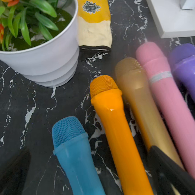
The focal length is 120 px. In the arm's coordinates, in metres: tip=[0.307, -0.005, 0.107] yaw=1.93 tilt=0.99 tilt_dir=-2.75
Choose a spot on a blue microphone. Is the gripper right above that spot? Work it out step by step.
Blue microphone: pixel (75, 156)
Going straight down, the gripper lands at: (93, 155)
Gap right in the image ≈ -0.021 m
Gap up in the image ≈ -0.001 m
Image right, in the arm's axes = (cos(yaw), sin(yaw)) = (cos(1.93), sin(1.93)) = (-0.352, 0.936)
Image up, in the arm's axes = (-sin(yaw), cos(yaw)) = (-0.936, -0.352)
Move = gap right * image right + gap up * image up = -0.021 * (-0.352, 0.936) + (-0.001) * (-0.936, -0.352) = (0.008, -0.019) m
Goal = tip + move = (0.307, -0.005) + (0.008, -0.019) = (0.315, -0.024) m
Distance to move = sqrt(0.008^2 + (-0.019)^2) = 0.021 m
Lined up (within 0.02 m)? 0.021 >= 0.02, so no
